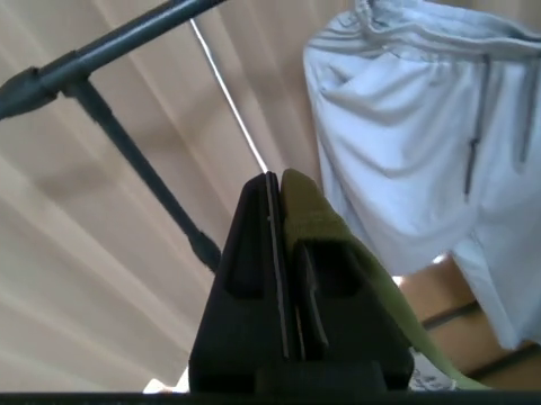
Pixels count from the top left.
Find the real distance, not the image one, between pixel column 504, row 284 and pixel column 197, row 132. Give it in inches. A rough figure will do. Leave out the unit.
25
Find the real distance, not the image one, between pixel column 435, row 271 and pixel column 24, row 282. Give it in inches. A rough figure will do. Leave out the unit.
47
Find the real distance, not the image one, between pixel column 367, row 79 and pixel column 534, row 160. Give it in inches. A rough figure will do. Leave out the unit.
9
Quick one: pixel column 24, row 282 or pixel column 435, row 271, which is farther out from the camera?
pixel column 435, row 271
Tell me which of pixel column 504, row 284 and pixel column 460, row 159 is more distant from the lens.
pixel column 504, row 284
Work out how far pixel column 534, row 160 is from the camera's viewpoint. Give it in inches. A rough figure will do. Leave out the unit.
18
